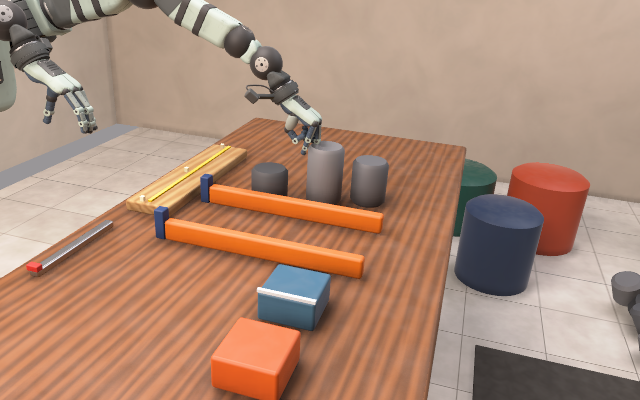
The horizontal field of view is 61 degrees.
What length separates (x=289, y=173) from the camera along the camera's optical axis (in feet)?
4.484

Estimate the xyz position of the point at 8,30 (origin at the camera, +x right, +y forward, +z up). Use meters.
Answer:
(-0.540, 0.939, 0.294)

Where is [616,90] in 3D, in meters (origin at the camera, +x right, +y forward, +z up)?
(1.697, 3.096, 0.627)

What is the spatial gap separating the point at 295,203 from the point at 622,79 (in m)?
2.719

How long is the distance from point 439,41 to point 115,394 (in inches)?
119.17

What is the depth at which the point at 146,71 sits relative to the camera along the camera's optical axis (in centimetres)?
392.3

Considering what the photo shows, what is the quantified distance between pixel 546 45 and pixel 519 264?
1531mm

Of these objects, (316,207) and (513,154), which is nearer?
(316,207)

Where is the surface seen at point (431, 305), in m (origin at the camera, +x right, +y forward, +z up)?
(0.180, 0.876, -0.171)

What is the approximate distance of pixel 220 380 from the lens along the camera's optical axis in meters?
0.673

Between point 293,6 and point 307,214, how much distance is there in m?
2.647

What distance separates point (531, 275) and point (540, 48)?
1.428 metres

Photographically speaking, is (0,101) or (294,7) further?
(294,7)

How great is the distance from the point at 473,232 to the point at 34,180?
2443mm

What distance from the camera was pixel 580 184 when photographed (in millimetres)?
2529

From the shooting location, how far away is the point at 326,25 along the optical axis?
342.7cm

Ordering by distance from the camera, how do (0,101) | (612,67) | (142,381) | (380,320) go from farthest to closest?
1. (612,67)
2. (0,101)
3. (380,320)
4. (142,381)

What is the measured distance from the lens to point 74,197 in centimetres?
292.8

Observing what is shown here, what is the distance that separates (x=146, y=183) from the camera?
3154 mm

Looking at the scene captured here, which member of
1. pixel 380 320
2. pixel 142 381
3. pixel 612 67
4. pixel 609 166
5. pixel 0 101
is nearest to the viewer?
pixel 142 381

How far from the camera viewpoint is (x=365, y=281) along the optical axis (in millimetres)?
930

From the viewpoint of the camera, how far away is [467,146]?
11.363 ft

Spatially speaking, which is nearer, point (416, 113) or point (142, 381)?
point (142, 381)
